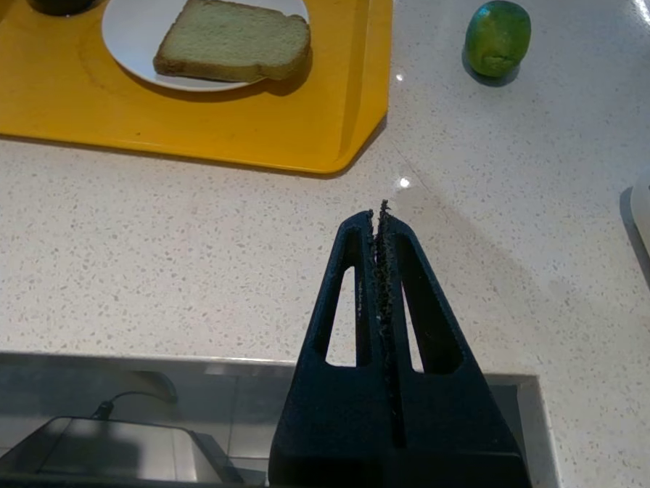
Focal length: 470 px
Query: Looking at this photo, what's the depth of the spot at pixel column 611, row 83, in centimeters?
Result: 50.6
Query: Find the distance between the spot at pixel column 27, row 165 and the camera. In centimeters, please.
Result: 39.5
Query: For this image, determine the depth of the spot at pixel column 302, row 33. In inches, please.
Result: 17.7
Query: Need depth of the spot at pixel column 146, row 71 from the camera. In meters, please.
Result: 0.437
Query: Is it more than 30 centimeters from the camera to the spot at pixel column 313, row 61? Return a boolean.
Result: True
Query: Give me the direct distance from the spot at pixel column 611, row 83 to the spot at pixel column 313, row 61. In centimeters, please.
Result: 32.6
